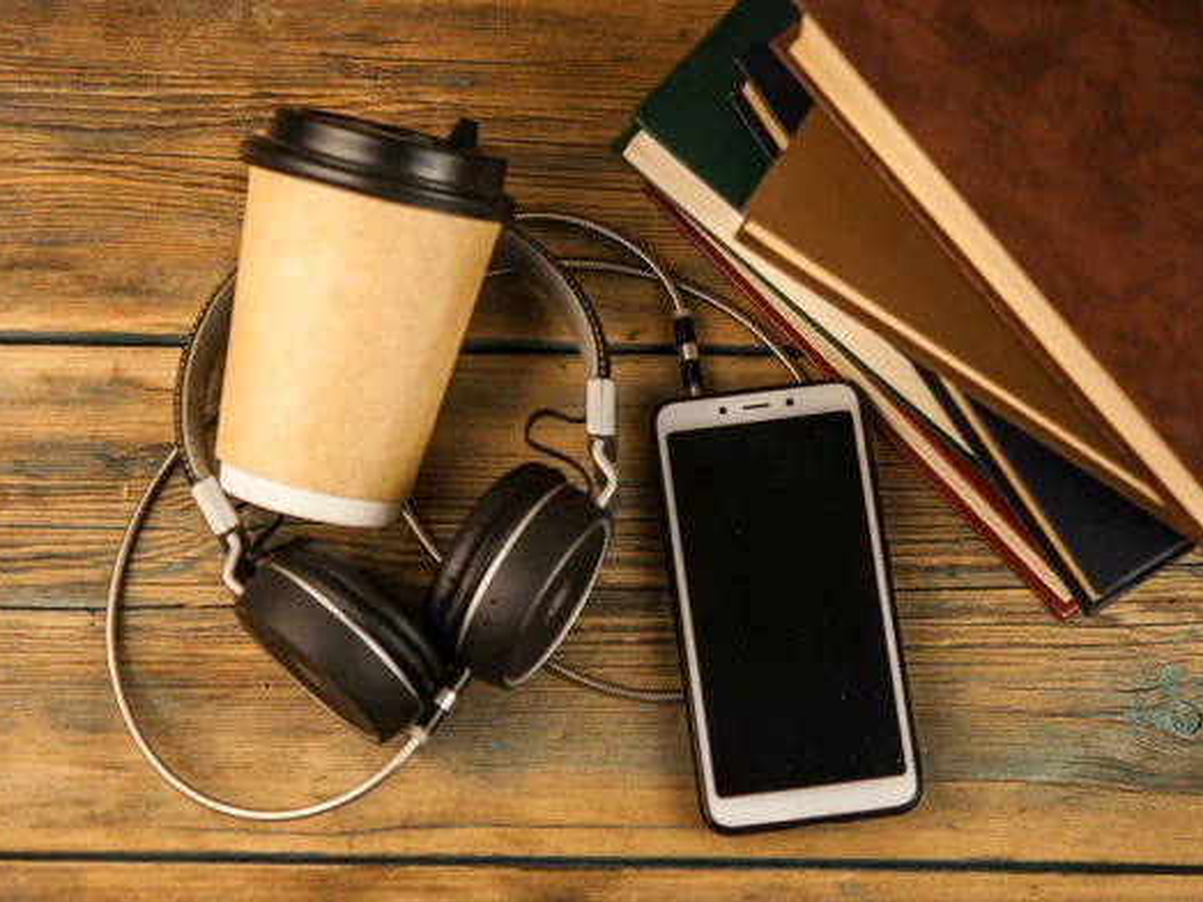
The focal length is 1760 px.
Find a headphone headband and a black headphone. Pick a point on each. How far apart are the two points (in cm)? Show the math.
Headphone headband: pixel (500, 263), depth ≈ 63.3 cm
Black headphone: pixel (474, 578), depth ≈ 56.6 cm
Gap across the image ≈ 10.9 cm
Depth gap = 63.3 − 56.6 = 6.7 cm
Straight-line distance = √(gap across the image² + depth gap²) = √(10.9² + 6.7²) = 12.8 cm
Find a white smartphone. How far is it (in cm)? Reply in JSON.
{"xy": [785, 608], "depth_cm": 64.2}
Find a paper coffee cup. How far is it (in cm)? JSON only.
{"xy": [350, 311], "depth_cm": 55.6}
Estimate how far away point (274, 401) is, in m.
0.570
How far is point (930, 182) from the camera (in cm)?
54.3
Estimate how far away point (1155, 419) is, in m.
0.539
